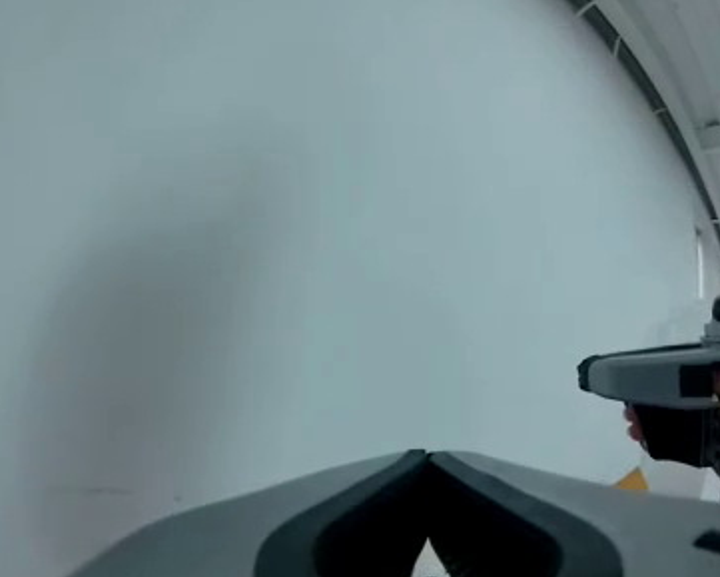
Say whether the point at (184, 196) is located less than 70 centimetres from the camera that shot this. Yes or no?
yes
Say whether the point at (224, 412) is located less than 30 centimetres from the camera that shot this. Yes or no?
no
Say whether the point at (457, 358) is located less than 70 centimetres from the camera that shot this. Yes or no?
yes
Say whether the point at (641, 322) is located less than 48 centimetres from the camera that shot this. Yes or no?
no
